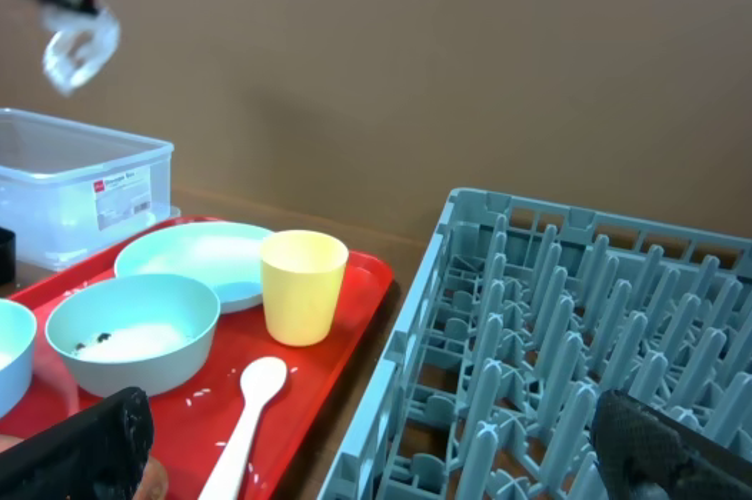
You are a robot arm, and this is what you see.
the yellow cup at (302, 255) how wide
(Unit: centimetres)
~6.3 cm.
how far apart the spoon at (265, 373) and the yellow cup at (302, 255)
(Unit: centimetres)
~10.8 cm.
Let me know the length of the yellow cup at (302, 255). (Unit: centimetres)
~9.9 cm.
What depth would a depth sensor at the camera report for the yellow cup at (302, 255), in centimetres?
~41.5 cm.
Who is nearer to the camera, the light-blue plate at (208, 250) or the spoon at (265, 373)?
The spoon.
